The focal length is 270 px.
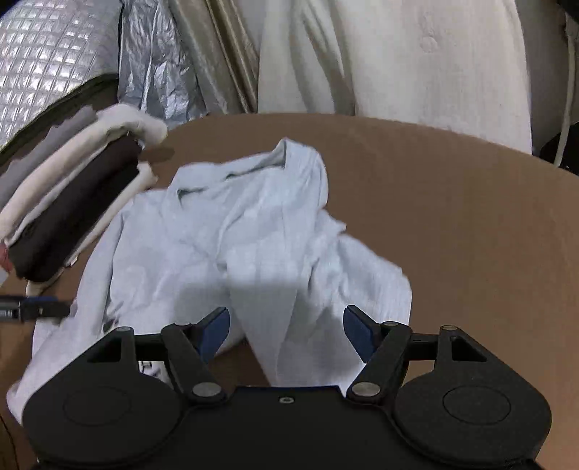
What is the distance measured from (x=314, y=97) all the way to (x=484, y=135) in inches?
19.10

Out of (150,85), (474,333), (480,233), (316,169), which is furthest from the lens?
(150,85)

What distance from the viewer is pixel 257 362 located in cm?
19.8

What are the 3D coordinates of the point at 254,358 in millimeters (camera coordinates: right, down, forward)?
(-21, 80, 201)

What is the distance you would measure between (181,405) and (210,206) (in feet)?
0.964

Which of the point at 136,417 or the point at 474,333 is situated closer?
the point at 136,417

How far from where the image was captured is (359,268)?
0.717 feet

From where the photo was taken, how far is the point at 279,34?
0.589 meters

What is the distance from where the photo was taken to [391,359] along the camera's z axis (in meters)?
0.071

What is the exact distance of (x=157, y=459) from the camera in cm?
3.5

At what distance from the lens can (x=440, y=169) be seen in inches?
12.77

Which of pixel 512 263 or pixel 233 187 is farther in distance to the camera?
pixel 233 187

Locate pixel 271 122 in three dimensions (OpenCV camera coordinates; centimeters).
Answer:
(-2.2, -29.4, 53.7)

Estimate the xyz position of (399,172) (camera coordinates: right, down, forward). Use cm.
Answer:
(16.4, -11.7, 33.6)

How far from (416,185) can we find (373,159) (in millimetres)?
85

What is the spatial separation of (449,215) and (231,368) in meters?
0.281

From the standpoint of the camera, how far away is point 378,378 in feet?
0.202

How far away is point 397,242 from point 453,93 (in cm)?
48.5

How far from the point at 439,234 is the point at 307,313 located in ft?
0.573

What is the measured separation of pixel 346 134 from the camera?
0.430 m

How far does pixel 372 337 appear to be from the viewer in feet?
0.321

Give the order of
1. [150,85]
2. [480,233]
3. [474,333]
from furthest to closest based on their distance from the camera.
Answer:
1. [150,85]
2. [480,233]
3. [474,333]

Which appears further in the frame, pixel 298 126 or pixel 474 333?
pixel 298 126
